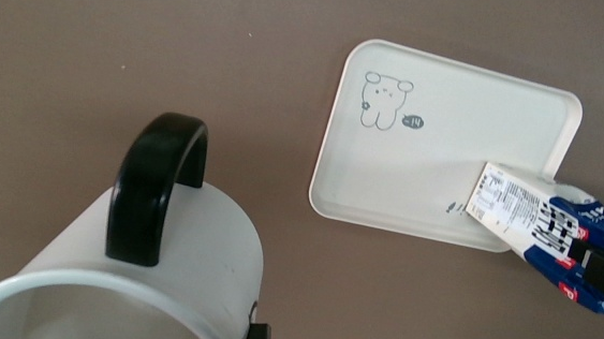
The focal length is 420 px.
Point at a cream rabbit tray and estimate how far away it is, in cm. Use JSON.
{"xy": [418, 120], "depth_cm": 50.0}
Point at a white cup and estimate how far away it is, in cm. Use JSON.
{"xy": [85, 320], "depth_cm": 18.3}
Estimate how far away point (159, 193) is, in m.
0.112
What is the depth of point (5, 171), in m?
0.491
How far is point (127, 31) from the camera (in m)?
0.448
